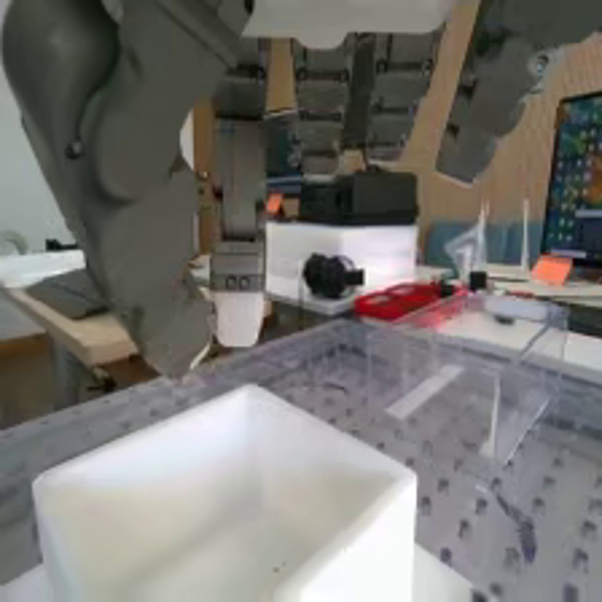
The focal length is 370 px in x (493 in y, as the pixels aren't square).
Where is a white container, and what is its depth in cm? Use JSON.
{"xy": [243, 493], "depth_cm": 20.0}
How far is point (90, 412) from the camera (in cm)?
32.8
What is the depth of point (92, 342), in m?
0.633
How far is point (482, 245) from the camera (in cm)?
119.2
